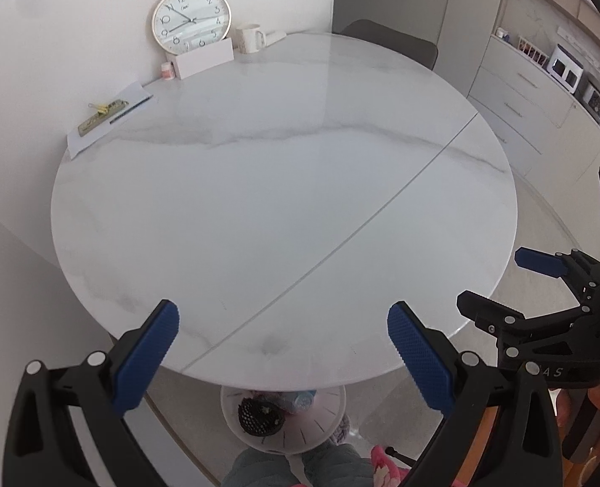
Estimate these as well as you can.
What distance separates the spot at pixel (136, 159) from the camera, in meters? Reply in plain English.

The range from the camera to the spot at pixel (136, 159) is 0.433m.

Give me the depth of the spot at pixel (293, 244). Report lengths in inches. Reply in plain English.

From the lens, the spot at pixel (293, 244) is about 14.1in away.

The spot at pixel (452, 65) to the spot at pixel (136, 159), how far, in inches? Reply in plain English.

The spot at pixel (452, 65) and the spot at pixel (136, 159) sit about 87.6in from each other.

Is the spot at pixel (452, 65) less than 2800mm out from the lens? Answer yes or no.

yes

